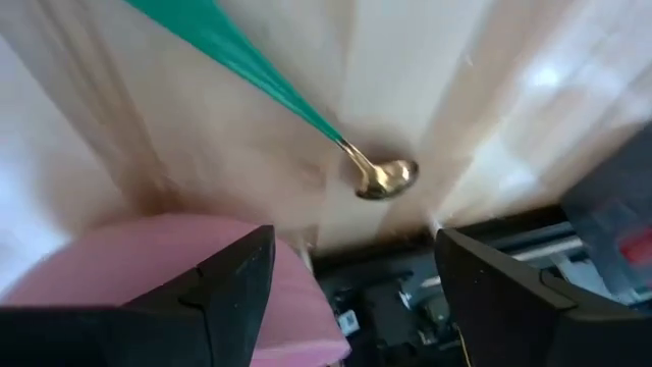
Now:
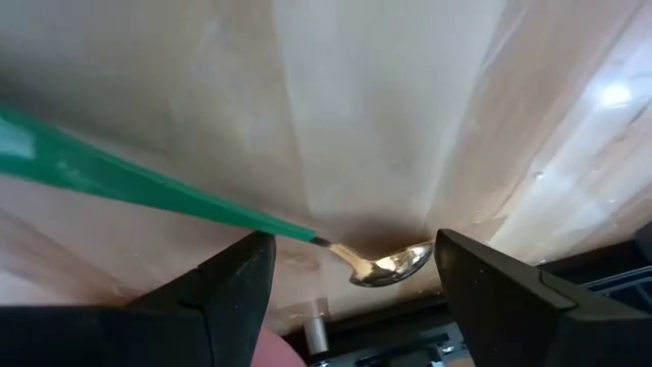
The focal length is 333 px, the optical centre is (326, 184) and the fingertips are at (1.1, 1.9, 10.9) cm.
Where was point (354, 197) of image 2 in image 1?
[375, 109]
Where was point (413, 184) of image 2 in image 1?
[418, 106]
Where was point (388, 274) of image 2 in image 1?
[380, 189]
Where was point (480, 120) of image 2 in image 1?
[473, 57]
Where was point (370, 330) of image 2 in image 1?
[345, 262]
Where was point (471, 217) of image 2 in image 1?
[449, 152]
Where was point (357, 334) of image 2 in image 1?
[337, 268]
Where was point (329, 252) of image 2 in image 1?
[344, 157]
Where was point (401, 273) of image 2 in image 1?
[388, 191]
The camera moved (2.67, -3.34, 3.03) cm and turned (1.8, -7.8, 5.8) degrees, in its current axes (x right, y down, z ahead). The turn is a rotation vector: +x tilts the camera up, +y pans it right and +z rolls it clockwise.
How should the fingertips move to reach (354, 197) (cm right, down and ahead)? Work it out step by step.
Same point in image 1: (375, 109)
Lens distortion: small
Corrected for the turn = (375, 109) rotated by (-1.8, 7.8, -5.8) degrees = (414, 111)
Disparity in y = 111 - 197 = -86 px
Pixels from centre = 111 - 184 = -73 px
Depth = (focal length * move down - pixels from centre * move ahead) / disparity = (333 * (-3.34) - (-73) * 3.03) / (-86) = (-1112.22 - (-221.19)) / (-86) = -891.03 / (-86) = 10.4 cm
Right of the camera = (x - centre x) * depth / focal length = (354 - 326) * 10.4 / 333 = 0.9 cm
Down from the camera = (y - centre y) * depth / focal length = (197 - 184) * 10.4 / 333 = 0.4 cm
Offset = (right, down, depth) - fingertips = (0.9, 0.4, 10.4) - (1.1, 1.9, 10.9) = (-0.2, -1.5, -0.5) cm
Between the fingers? maybe
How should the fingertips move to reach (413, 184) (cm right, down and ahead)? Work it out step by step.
Same point in image 1: (418, 106)
Lens distortion: small
Corrected for the turn = (418, 106) rotated by (-1.8, 7.8, -5.8) degrees = (460, 102)
Disparity in y = 102 - 184 = -82 px
Pixels from centre = 102 - 184 = -82 px
Depth = (focal length * move down - pixels from centre * move ahead) / disparity = (333 * (-3.34) - (-82) * 3.03) / (-82) = (-1112.22 - (-248.46)) / (-82) = -863.76 / (-82) = 10.5 cm
Right of the camera = (x - centre x) * depth / focal length = (413 - 326) * 10.5 / 333 = 2.7 cm
Down from the camera = (y - centre y) * depth / focal length = (184 - 184) * 10.5 / 333 = 0.0 cm
Offset = (right, down, depth) - fingertips = (2.7, 0.0, 10.5) - (1.1, 1.9, 10.9) = (1.6, -1.9, -0.4) cm
Between the fingers? no
